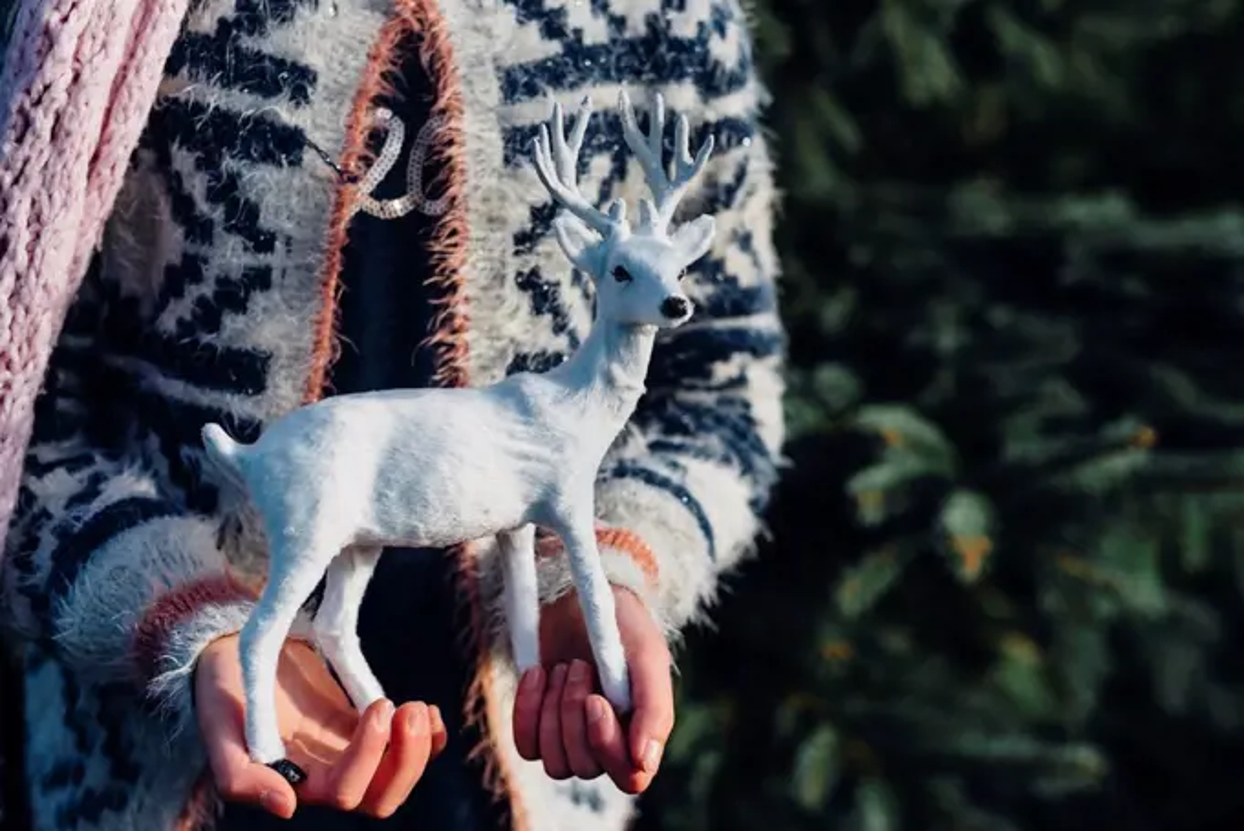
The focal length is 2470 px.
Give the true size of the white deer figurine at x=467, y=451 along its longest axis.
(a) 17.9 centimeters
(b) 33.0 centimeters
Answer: b
